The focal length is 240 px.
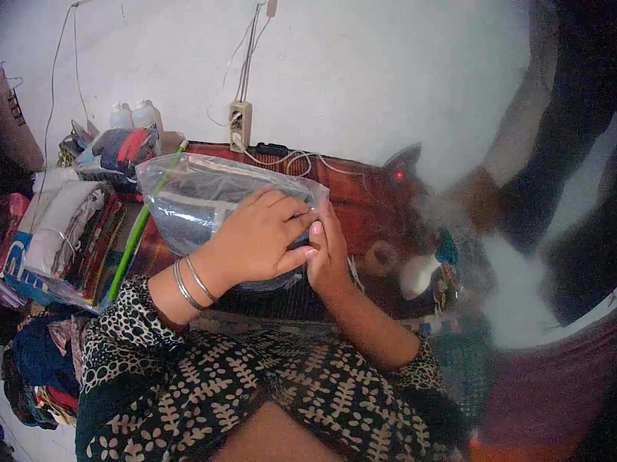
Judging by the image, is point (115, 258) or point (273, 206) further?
point (115, 258)

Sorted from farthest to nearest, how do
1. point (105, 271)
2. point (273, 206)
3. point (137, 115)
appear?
point (137, 115) → point (105, 271) → point (273, 206)

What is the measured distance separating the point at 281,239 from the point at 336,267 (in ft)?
0.289

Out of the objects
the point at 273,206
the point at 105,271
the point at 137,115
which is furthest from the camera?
the point at 137,115

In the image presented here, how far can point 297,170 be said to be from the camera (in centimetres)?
81.6

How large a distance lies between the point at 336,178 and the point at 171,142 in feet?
2.062

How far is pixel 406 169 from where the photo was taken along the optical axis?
795 mm

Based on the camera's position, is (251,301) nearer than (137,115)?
Yes

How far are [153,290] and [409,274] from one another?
1.924ft

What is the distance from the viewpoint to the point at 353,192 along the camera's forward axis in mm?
791

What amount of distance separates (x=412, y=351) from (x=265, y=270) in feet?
0.863

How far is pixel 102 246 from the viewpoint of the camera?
431 mm

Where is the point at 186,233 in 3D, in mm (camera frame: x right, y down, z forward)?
(-163, 2, 291)

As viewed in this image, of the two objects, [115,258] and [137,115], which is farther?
[137,115]

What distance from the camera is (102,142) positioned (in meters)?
0.455

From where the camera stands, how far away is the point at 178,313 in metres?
0.235

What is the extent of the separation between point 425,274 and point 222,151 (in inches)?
30.28

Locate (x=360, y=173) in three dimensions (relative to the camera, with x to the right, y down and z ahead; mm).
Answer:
(201, -218, 878)

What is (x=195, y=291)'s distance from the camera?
235 mm

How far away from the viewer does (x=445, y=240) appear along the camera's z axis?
619mm

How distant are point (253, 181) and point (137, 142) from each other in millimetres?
477

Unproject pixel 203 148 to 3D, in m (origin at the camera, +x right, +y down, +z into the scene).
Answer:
(-0.386, -0.318, 0.792)

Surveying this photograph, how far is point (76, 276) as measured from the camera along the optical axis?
333 mm
